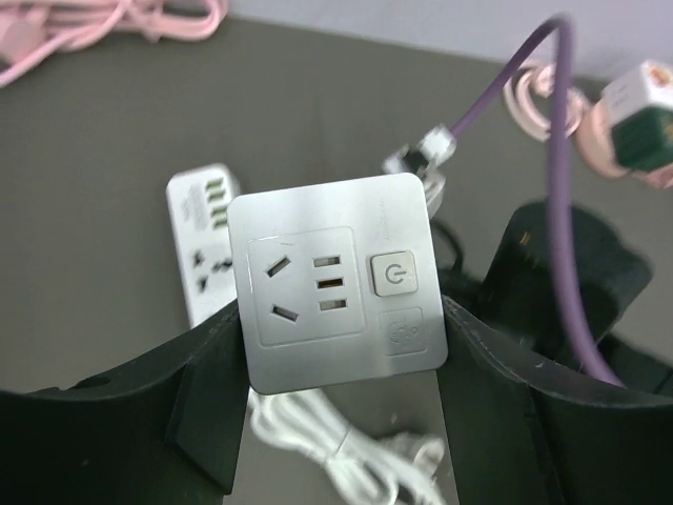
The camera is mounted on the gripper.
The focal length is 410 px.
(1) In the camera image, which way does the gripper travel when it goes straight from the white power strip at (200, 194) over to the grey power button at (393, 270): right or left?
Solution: Right
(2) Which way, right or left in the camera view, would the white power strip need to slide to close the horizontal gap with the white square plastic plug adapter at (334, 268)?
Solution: Right
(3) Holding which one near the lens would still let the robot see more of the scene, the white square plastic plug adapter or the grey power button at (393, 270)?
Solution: The grey power button
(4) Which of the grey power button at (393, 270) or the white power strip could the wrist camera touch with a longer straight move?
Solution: The white power strip
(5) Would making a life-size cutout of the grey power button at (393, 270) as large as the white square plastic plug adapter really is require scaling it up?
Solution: Yes
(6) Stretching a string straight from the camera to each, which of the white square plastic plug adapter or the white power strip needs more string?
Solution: The white power strip
